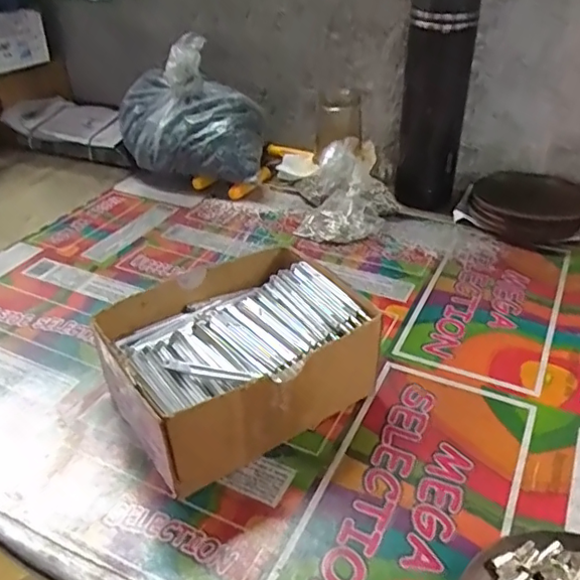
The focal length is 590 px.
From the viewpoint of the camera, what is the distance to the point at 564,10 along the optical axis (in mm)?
570

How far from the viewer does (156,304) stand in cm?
41.2

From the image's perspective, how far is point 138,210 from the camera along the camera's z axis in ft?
2.093

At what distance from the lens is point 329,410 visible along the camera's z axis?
396 mm

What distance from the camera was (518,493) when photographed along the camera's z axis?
0.350 m

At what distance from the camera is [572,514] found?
33.9cm

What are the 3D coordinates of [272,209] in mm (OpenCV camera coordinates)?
(-19, -88, 647)

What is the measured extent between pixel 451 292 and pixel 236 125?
1.033ft

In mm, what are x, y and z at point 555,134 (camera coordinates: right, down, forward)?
(281, -165, 622)

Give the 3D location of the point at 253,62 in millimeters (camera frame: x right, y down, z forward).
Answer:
(-47, -292, 756)

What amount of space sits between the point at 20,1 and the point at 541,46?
0.611m

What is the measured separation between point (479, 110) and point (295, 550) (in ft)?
1.661

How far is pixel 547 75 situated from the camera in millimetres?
602

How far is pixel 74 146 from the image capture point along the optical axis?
73.2 centimetres

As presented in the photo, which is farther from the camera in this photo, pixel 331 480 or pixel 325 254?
pixel 325 254

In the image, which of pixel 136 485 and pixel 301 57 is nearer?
pixel 136 485

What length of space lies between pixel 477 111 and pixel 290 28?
0.792 ft

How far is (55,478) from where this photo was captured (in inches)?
14.16

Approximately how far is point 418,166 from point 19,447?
18.12 inches

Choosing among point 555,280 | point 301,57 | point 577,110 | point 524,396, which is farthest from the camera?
point 301,57

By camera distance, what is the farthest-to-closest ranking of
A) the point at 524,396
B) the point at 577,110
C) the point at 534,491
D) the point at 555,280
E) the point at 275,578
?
the point at 577,110
the point at 555,280
the point at 524,396
the point at 534,491
the point at 275,578

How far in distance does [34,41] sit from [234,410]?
63.9cm
